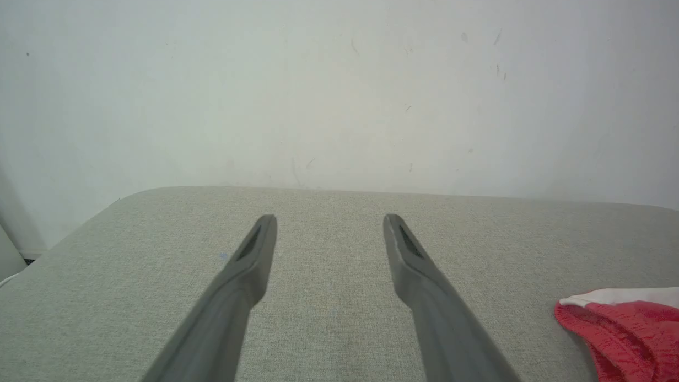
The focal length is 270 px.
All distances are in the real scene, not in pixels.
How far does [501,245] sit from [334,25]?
463 millimetres

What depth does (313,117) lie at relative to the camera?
586 mm

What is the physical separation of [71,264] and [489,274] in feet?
1.55

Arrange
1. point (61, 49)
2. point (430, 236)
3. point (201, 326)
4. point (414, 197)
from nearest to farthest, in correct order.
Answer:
point (201, 326)
point (430, 236)
point (414, 197)
point (61, 49)

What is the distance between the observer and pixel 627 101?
0.55 m

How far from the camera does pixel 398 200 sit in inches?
17.82

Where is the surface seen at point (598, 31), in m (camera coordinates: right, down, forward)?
(0.492, -0.306, 0.492)

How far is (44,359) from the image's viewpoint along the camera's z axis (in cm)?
19.3

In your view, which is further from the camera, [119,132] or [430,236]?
[119,132]

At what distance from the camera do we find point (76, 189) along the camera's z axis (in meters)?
0.69

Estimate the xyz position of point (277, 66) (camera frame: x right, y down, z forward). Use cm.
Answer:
(-12.3, -24.6, 54.2)

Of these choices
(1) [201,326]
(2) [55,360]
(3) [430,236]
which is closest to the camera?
(1) [201,326]

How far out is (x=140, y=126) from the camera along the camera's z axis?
23.76 inches

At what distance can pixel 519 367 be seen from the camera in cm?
19.5

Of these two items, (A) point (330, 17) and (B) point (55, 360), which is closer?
(B) point (55, 360)

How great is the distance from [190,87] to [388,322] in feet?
1.93

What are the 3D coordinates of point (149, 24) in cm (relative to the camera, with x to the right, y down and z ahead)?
(-36.2, -31.8, 50.9)

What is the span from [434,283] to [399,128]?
0.55 meters

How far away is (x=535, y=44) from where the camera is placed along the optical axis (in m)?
0.51

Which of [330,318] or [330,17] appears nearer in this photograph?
[330,318]

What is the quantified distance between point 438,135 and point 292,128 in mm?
321

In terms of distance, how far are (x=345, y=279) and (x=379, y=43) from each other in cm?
44.8

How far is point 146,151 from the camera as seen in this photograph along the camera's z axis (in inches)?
24.89
